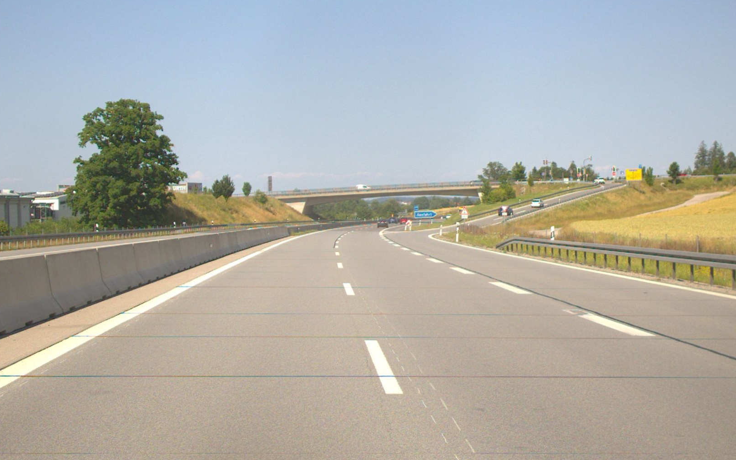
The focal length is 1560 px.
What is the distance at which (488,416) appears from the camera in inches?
476

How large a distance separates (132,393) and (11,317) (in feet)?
26.4

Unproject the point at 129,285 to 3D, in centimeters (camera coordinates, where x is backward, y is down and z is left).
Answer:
(-3290, 115, 503)

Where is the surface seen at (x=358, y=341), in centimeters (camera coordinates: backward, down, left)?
(-1900, 136, 11)

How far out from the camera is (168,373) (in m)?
15.1

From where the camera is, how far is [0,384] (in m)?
14.2

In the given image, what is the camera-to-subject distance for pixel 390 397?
13342mm

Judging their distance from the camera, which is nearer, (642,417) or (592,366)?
(642,417)

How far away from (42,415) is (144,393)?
1803mm

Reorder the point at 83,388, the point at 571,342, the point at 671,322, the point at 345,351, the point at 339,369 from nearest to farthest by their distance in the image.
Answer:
the point at 83,388 < the point at 339,369 < the point at 345,351 < the point at 571,342 < the point at 671,322

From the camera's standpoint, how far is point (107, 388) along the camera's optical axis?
13.9 meters

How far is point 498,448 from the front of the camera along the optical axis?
34.3 feet

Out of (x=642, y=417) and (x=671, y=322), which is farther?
(x=671, y=322)

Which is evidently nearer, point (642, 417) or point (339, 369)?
point (642, 417)

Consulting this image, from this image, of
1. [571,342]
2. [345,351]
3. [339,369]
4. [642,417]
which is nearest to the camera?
[642,417]

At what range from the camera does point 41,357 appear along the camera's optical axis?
16.6m

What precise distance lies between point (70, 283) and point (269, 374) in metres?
11.9

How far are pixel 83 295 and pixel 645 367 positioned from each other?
13.5 metres

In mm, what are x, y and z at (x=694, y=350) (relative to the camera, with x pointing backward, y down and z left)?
(-18320, 1405, -3835)

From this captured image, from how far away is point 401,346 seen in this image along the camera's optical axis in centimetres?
1861

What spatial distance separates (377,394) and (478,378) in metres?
1.75

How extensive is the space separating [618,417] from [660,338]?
27.2ft

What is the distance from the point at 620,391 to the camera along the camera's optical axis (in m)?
13.9
